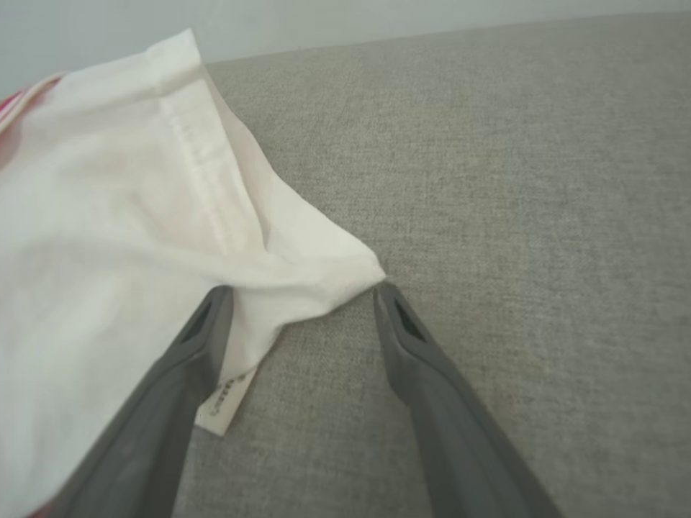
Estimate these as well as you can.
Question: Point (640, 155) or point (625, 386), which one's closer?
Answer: Point (625, 386).

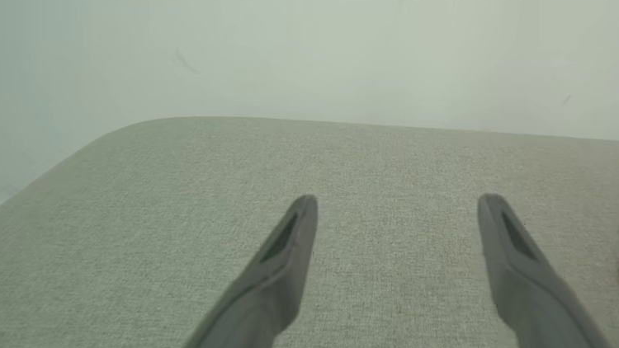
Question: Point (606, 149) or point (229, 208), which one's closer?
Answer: Point (229, 208).

